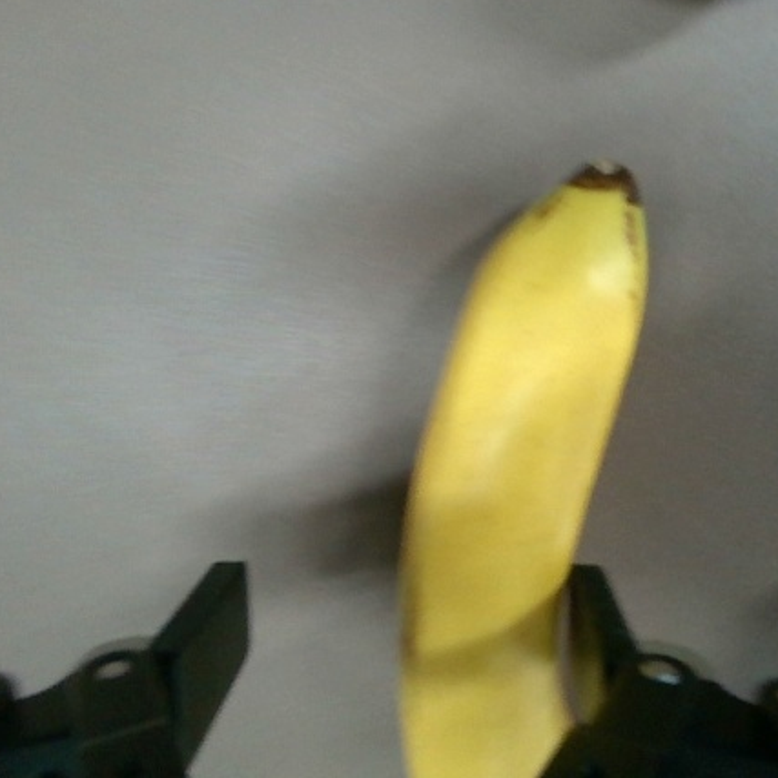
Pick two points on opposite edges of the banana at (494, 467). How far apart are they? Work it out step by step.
Real size ≈ 3.6 cm
Opposite edges: (418, 453), (592, 485)
Size in the image = √((592 - 418)² + (485 - 453)²) = 177 px
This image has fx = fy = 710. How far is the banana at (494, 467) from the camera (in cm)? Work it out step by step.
Distance = focal length · real size / size in the image = 710 · 3.6 / 177 = 14.4 cm
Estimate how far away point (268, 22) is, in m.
0.16
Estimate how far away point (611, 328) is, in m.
0.14
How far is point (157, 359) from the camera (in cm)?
17.3
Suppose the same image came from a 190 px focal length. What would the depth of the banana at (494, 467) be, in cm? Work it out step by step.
Distance = focal length · real size / size in the image = 190 · 3.6 / 177 = 3.9 cm
